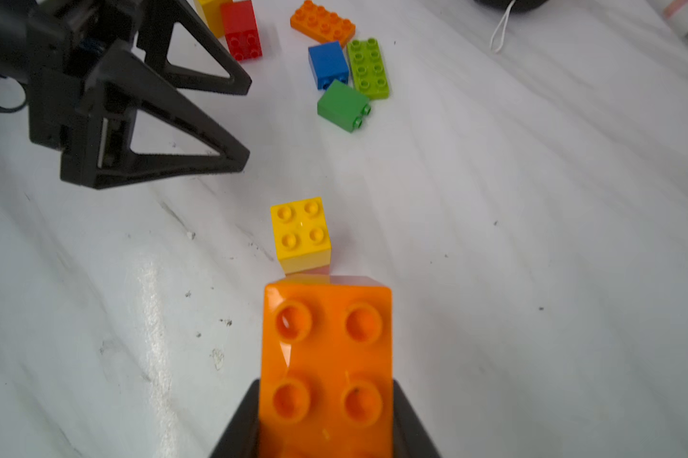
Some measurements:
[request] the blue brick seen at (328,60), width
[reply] I'd put it at 3.4 centimeters.
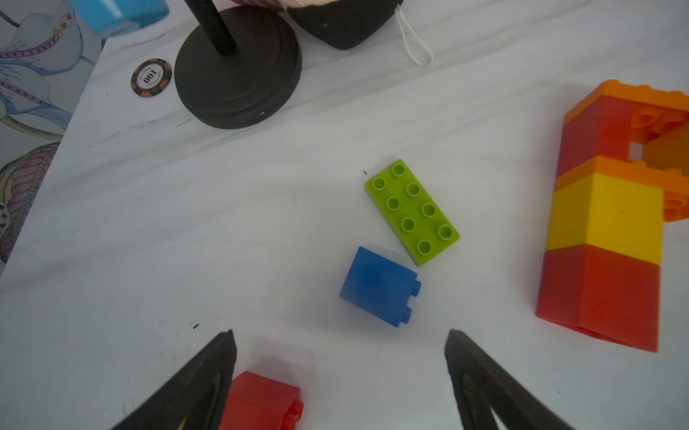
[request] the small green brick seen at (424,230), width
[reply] I'd put it at 3.2 centimeters.
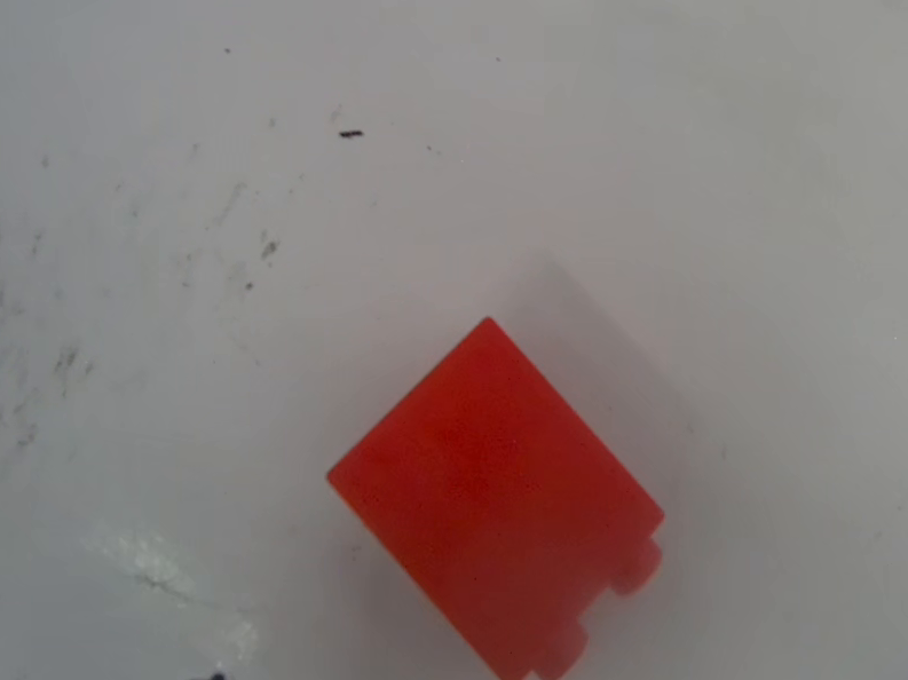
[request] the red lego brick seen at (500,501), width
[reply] I'd put it at 3.8 centimeters.
